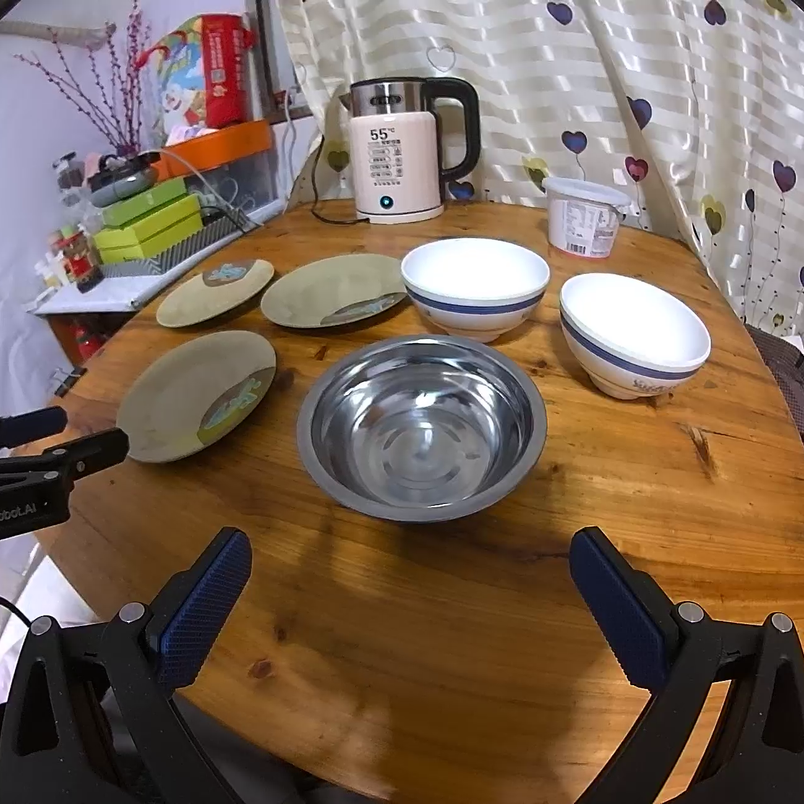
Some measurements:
Of the pair the white plastic tub at <585, 210> and the white electric kettle at <396, 143>, the one farther out is the white electric kettle.
The width of the steel bowl at <420, 428> is 13 centimeters.
The photo places the steel bowl at <420, 428> at a depth of 23 centimeters.
